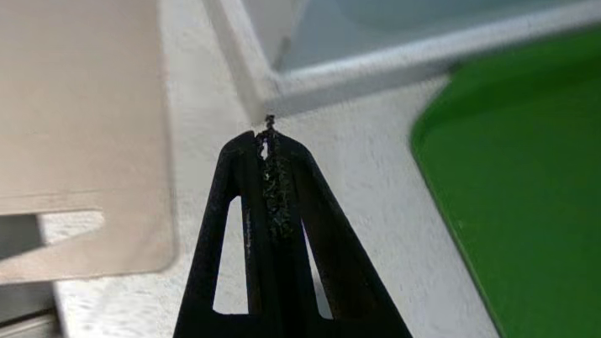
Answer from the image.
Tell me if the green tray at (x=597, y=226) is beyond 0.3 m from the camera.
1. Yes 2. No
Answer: 1.
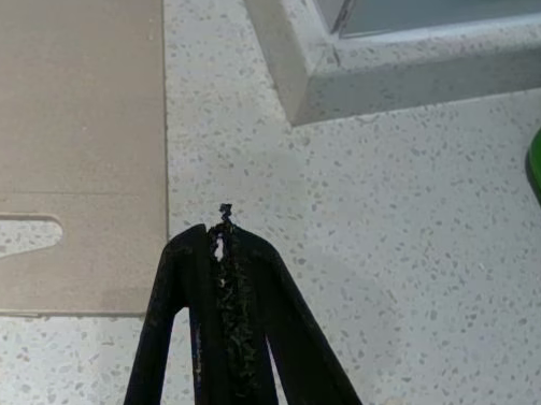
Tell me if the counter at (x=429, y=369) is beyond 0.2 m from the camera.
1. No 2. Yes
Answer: 2.
